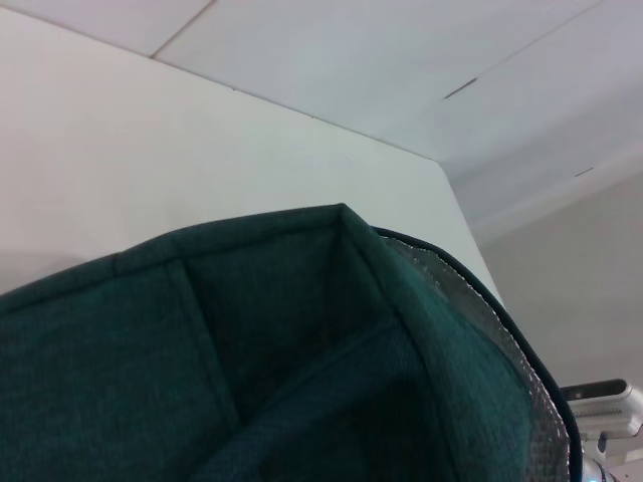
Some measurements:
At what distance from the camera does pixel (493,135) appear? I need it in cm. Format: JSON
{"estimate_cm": 95.9}
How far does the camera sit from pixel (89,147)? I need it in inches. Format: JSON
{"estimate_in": 16.0}
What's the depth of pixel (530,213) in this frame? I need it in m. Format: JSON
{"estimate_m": 1.632}
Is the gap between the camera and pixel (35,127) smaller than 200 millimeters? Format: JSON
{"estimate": false}
